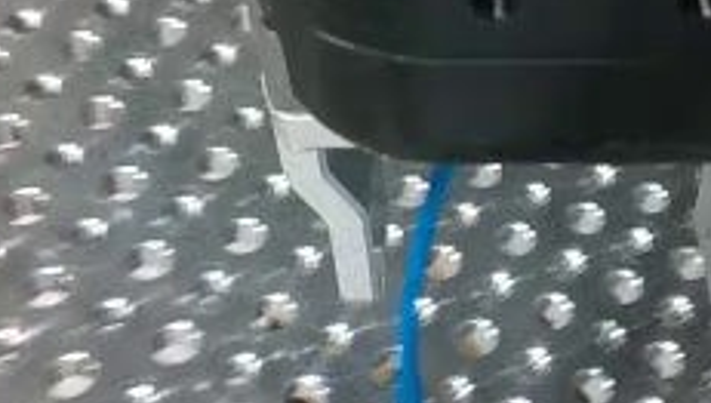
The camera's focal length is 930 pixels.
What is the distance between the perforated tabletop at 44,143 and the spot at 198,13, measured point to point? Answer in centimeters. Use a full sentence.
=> Going straight from the perforated tabletop at 44,143 to the spot at 198,13 covers 5.2 centimeters.
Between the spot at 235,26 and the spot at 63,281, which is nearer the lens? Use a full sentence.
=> Measured from the camera, the closer of the spot at 63,281 and the spot at 235,26 is the spot at 63,281.
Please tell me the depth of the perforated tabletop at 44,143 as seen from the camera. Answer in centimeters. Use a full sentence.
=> The z-distance from the camera to the perforated tabletop at 44,143 is 21.7 centimeters.
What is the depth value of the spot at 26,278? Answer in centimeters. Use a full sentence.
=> The distance between the camera and the spot at 26,278 comes out to 20.0 centimeters.
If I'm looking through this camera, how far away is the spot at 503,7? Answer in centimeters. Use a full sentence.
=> Judging by eye, the spot at 503,7 is 7.9 centimeters from the camera.
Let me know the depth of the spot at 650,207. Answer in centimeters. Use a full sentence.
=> The depth at the spot at 650,207 is 23.0 centimeters.
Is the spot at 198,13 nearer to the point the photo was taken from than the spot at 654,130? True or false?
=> false
